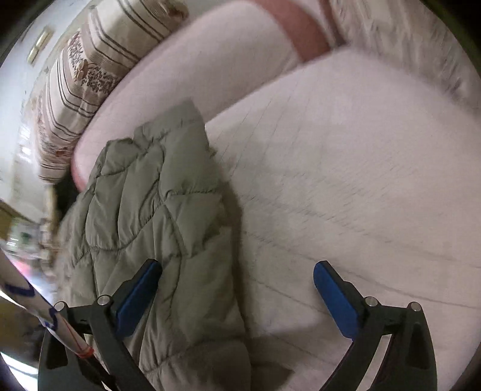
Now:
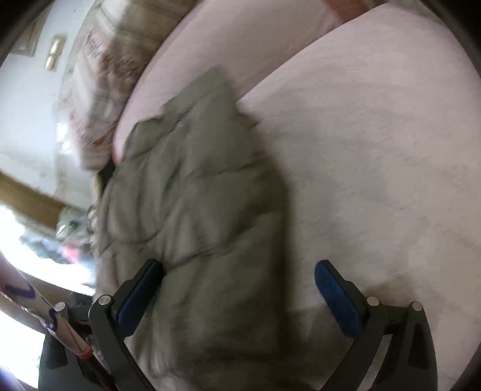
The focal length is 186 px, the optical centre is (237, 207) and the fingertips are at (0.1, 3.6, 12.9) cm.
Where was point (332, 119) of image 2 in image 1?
[278, 152]
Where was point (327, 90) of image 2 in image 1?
[277, 126]
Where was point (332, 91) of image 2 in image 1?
[281, 128]
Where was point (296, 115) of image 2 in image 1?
[248, 149]
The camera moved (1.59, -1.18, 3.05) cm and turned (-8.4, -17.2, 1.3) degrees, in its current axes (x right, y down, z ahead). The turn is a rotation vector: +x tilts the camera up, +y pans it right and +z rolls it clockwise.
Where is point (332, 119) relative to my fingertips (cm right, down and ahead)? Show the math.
Match in image 1: (278, 152)
Lens distortion: too large to triangulate
Depth by eye ≈ 13.8 cm
Right of the camera ≈ 8.6 cm
Down from the camera ≈ -8.0 cm
From the fingertips = (right, down, depth) - fingertips = (8.6, -8.0, 13.8) - (0.1, 3.6, 12.9) = (8.5, -11.6, 0.9) cm
Between the fingers? no
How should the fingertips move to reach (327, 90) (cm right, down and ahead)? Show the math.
Match in image 1: (277, 126)
Lens distortion: too large to triangulate
Depth by eye ≈ 15.3 cm
Right of the camera ≈ 9.6 cm
Down from the camera ≈ -12.6 cm
From the fingertips = (right, down, depth) - fingertips = (9.6, -12.6, 15.3) - (0.1, 3.6, 12.9) = (9.5, -16.2, 2.4) cm
Between the fingers? no
